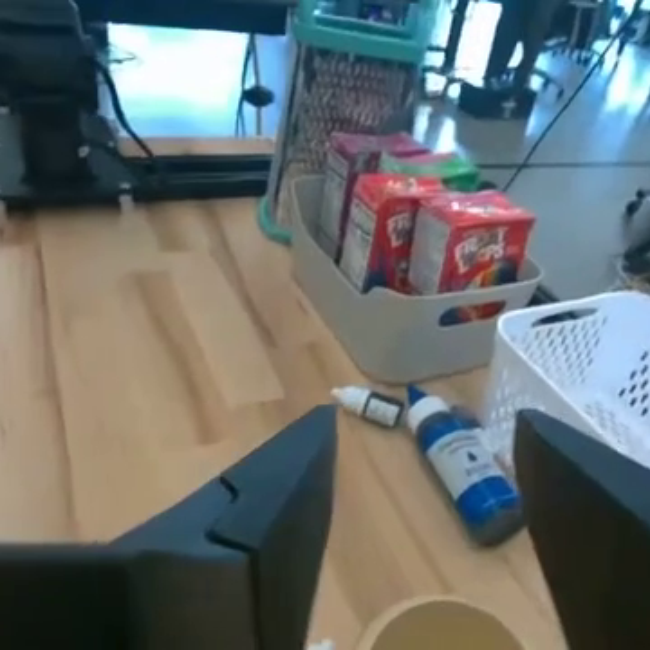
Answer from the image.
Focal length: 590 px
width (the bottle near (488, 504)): 30 millimetres.
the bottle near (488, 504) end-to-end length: 99 millimetres.
